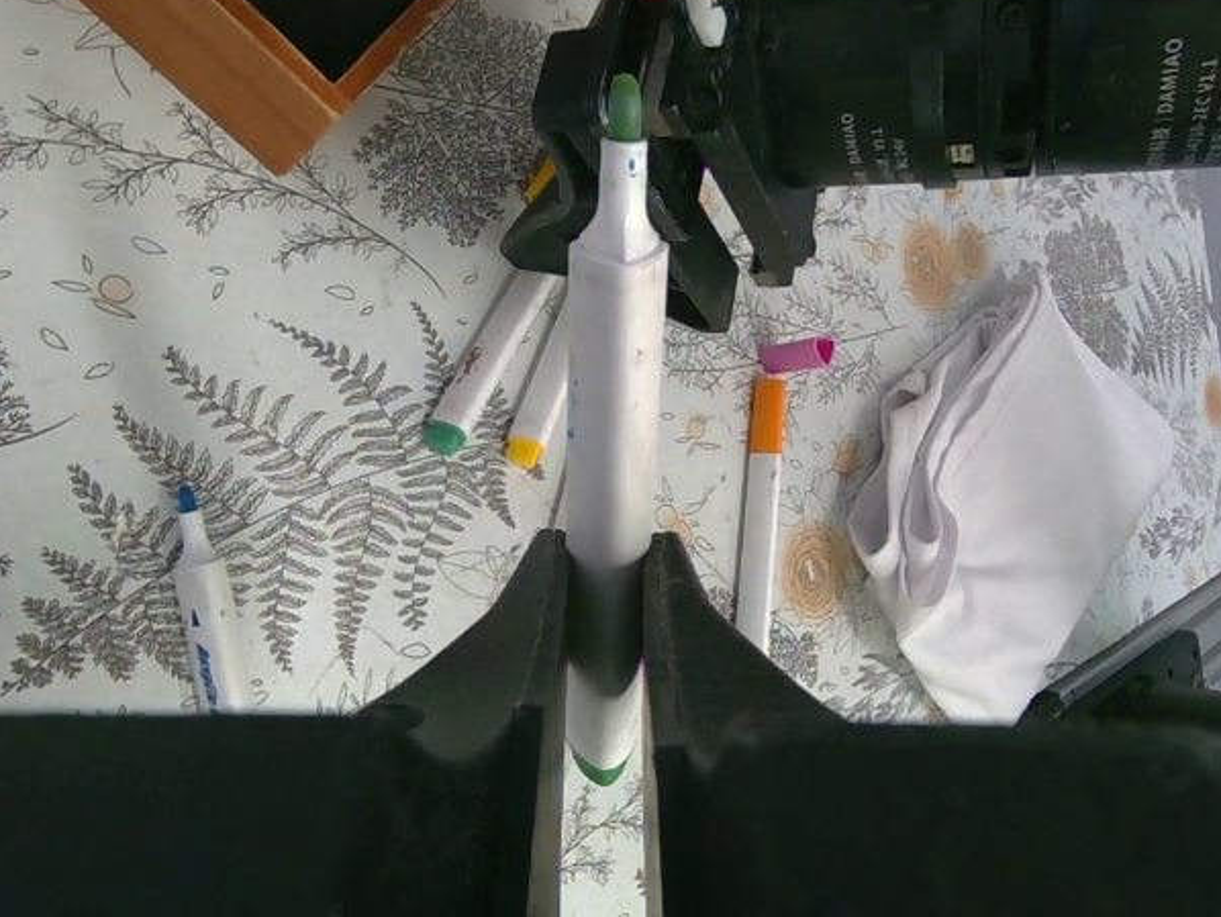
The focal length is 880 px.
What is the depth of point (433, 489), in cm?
27.1
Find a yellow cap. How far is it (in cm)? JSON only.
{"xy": [525, 452], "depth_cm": 28.2}
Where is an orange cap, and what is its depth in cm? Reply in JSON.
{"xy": [772, 387], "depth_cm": 35.4}
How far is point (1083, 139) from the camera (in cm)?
17.5
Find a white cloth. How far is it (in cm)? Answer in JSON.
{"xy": [999, 503], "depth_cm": 42.2}
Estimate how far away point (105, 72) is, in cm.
22.4
